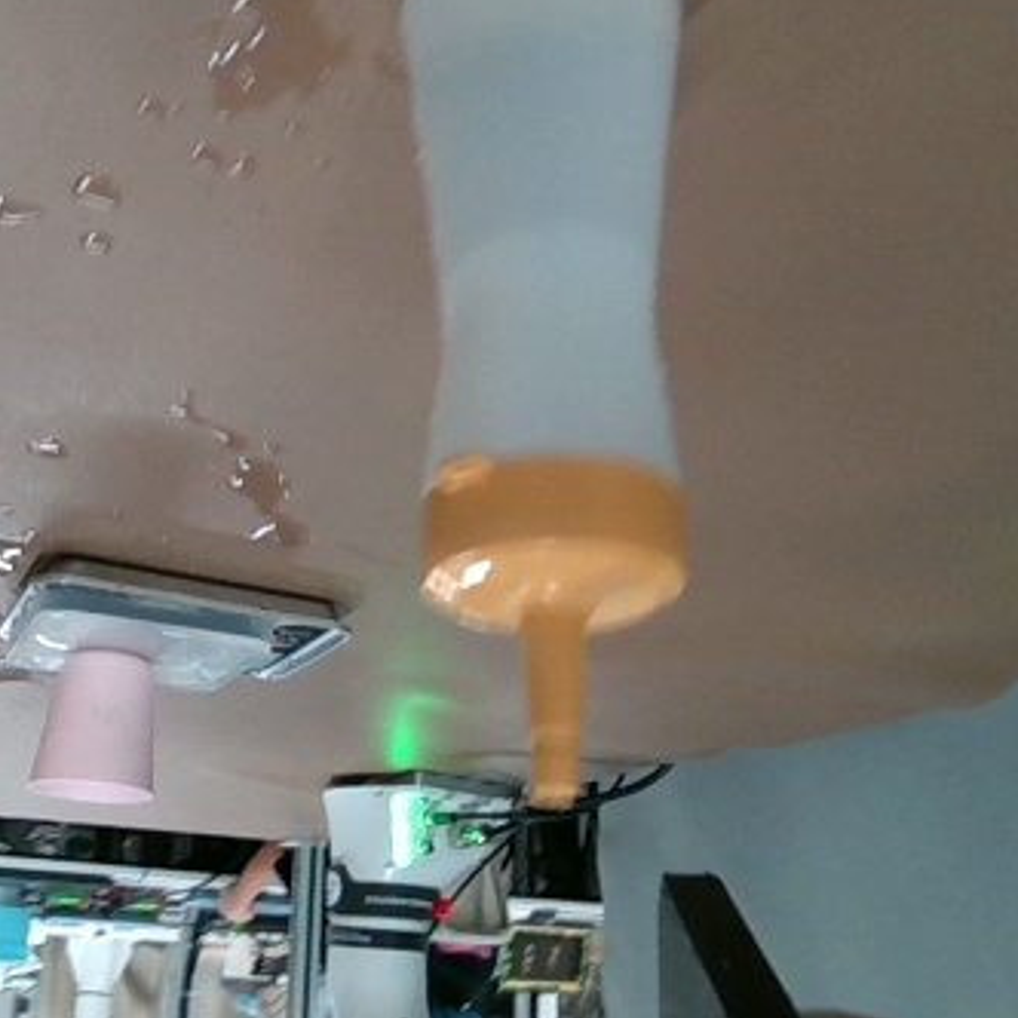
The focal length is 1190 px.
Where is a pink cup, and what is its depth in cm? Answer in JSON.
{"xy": [93, 758], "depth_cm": 70.2}
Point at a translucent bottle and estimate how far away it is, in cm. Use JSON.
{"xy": [544, 16], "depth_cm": 27.0}
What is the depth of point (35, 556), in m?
0.712
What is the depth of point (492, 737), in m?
1.165
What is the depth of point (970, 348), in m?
0.454
